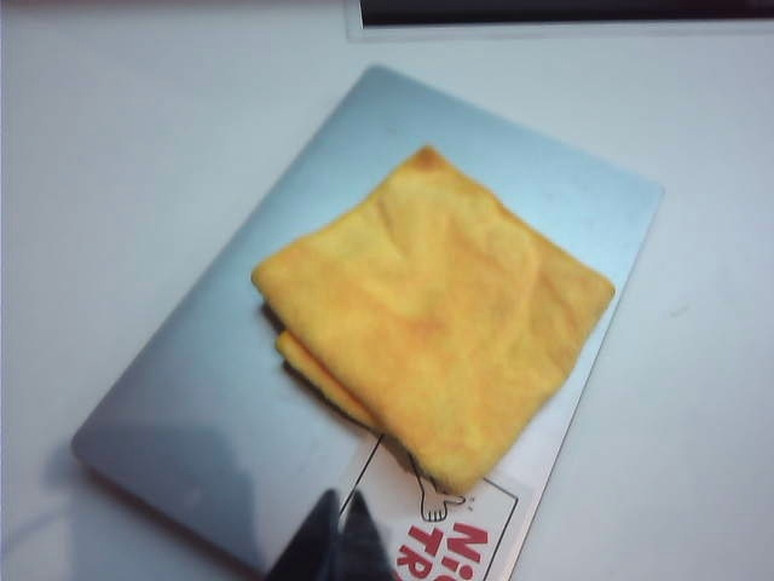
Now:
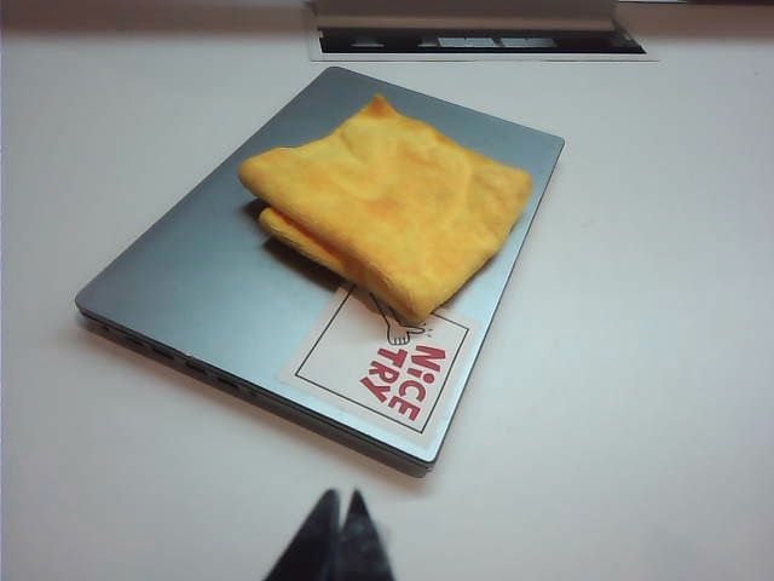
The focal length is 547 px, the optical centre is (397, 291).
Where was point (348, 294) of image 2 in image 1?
[378, 443]
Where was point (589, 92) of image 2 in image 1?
[700, 89]
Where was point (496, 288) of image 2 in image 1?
[557, 433]
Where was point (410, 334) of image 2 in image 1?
[448, 506]
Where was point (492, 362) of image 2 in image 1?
[543, 527]
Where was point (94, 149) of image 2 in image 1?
[94, 193]
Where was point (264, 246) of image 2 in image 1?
[282, 367]
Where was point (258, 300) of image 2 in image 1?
[273, 451]
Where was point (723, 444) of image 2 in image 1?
out of view
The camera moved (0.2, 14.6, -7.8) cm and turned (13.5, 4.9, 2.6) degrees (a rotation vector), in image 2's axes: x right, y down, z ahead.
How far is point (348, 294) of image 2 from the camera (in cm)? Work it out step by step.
In image 1: (378, 443)
Lens distortion: small
With the camera's turn undone = (378, 443) rotated by (-13.5, -4.9, -2.6) degrees = (337, 598)
Disparity in y = 598 - 294 = 304 px
Pixels from centre = 598 - 291 = 307 px
Depth = (focal length * move down - pixels from centre * move ahead) / disparity = (547 * 14.6 - 307 * (-7.8)) / 304 = (7986.2 - (-2394.6)) / 304 = 10380.8 / 304 = 34.1 cm
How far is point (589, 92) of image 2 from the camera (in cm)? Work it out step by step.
In image 1: (700, 89)
Lens distortion: small
With the camera's turn undone = (700, 89) rotated by (-13.5, -4.9, -2.6) degrees = (621, 220)
Disparity in y = 220 - 92 = 128 px
Pixels from centre = 220 - 291 = -71 px
Depth = (focal length * move down - pixels from centre * move ahead) / disparity = (547 * 14.6 - (-71) * (-7.8)) / 128 = (7986.2 - 553.8) / 128 = 7432.4 / 128 = 58.1 cm
